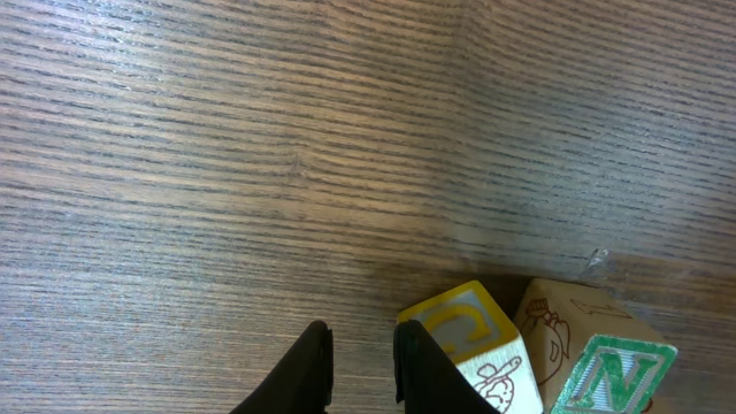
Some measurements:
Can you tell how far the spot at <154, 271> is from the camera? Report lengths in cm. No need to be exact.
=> Approximately 11 cm.
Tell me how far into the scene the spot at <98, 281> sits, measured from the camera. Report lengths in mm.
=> Maybe 107 mm.
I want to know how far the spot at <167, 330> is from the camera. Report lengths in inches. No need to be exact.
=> 5 in, roughly.
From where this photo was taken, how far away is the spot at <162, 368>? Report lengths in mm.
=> Roughly 120 mm from the viewpoint.
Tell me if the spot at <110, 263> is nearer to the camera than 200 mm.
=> yes
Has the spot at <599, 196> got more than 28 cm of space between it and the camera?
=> no
